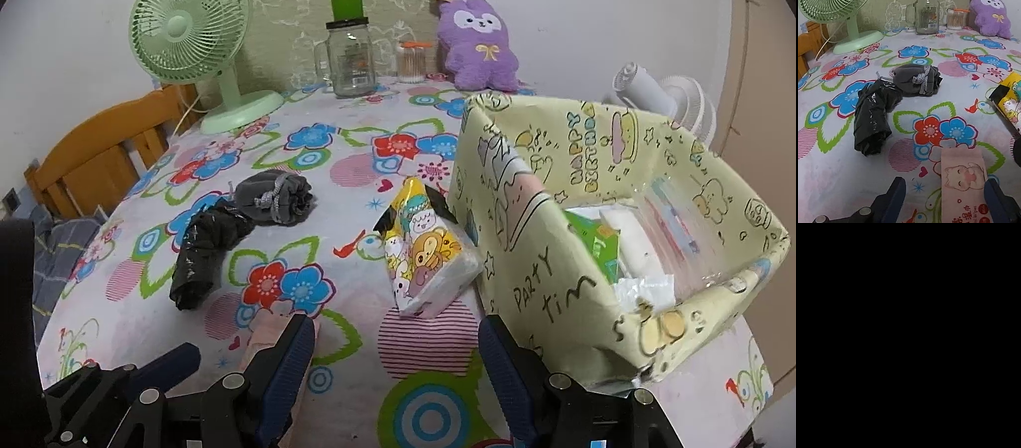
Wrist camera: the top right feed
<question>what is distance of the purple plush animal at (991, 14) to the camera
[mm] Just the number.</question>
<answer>411</answer>
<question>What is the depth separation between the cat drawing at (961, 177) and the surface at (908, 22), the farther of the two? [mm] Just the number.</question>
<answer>439</answer>
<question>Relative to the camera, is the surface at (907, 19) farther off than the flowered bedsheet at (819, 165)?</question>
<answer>Yep</answer>
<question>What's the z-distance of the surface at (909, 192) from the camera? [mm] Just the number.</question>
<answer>121</answer>
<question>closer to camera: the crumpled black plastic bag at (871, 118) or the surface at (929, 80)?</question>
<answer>crumpled black plastic bag at (871, 118)</answer>
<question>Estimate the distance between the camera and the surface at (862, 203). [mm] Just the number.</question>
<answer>118</answer>
